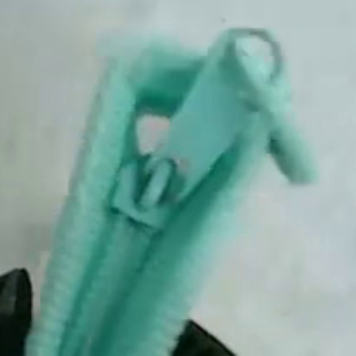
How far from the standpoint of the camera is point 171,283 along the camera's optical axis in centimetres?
11.0

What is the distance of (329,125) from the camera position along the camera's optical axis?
285mm

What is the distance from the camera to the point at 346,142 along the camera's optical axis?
284mm

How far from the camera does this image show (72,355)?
0.372 ft

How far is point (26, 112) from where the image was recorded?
280mm

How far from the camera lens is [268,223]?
0.279 m

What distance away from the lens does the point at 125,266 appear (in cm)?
11.3

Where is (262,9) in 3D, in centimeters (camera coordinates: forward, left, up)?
(28.9, -3.0, 6.1)

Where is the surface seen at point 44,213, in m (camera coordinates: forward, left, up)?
(0.273, 0.047, -0.013)

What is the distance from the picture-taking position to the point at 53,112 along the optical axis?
11.00 inches

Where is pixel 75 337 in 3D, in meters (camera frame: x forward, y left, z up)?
(0.114, 0.015, -0.023)

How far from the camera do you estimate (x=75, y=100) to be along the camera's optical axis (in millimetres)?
280
